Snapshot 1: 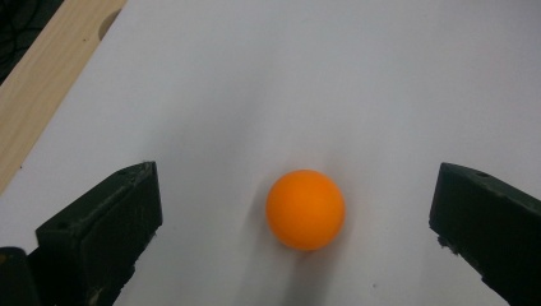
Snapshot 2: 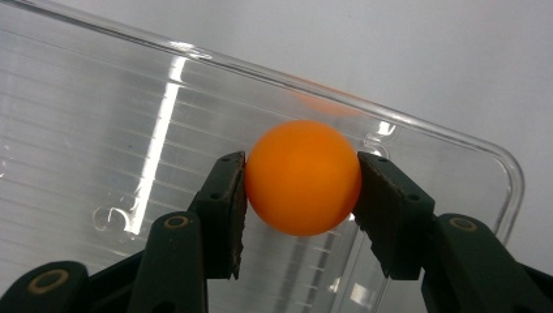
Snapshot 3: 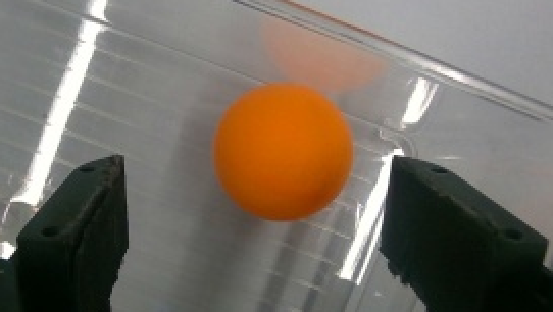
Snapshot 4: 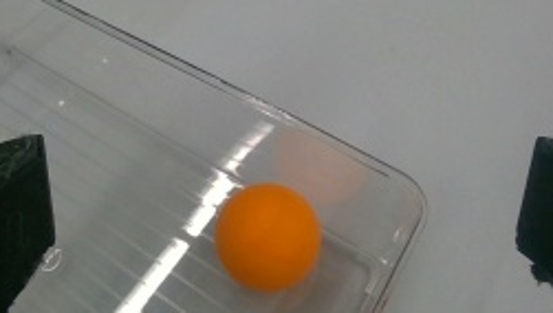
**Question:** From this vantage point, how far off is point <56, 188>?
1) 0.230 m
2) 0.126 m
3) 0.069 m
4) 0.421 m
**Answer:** 1) 0.230 m

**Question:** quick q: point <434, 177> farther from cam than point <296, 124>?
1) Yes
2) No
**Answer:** 1) Yes

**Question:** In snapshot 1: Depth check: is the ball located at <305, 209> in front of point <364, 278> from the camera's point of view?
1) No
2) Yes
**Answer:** 2) Yes

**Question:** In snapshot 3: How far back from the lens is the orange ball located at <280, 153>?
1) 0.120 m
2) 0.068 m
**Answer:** 1) 0.120 m

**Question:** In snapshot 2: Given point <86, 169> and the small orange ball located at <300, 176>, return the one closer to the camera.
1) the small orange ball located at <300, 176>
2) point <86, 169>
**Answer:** 1) the small orange ball located at <300, 176>

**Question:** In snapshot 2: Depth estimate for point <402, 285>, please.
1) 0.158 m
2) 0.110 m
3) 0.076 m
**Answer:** 1) 0.158 m

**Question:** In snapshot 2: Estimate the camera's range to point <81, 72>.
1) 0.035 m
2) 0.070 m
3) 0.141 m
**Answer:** 3) 0.141 m

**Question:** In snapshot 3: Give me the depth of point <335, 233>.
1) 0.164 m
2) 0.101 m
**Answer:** 1) 0.164 m

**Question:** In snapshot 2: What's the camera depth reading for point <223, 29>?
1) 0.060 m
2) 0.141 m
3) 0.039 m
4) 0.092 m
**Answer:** 2) 0.141 m

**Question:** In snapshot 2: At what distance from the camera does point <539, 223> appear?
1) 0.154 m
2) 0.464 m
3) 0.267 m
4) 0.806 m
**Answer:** 1) 0.154 m

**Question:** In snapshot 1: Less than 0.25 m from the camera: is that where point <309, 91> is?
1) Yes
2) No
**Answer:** 1) Yes

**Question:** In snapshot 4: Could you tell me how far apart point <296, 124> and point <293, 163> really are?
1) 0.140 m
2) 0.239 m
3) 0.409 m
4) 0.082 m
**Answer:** 4) 0.082 m

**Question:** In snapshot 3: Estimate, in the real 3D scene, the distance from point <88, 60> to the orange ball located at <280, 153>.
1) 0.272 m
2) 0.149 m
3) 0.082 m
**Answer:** 3) 0.082 m

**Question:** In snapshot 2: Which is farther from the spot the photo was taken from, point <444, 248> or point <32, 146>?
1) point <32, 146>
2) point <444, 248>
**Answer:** 1) point <32, 146>

